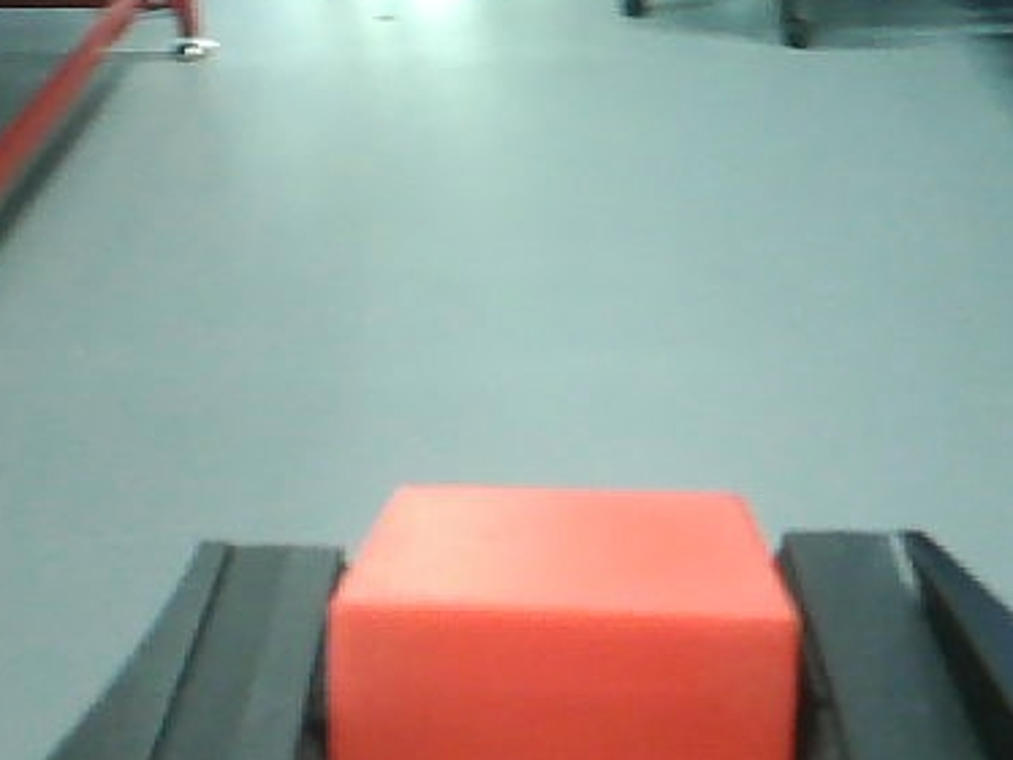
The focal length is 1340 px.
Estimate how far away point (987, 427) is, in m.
1.718
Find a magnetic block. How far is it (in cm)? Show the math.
Pixel: (560, 666)
Edges: (329, 723), (791, 723)
Size in the image = 791 - 329 = 462 px
Actual size: about 3.3 cm
Depth = focal length * actual size / size in the image = 1340 * 3.3 / 462 = 9.6 cm
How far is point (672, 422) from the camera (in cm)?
175.1
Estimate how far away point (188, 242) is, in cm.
218.0
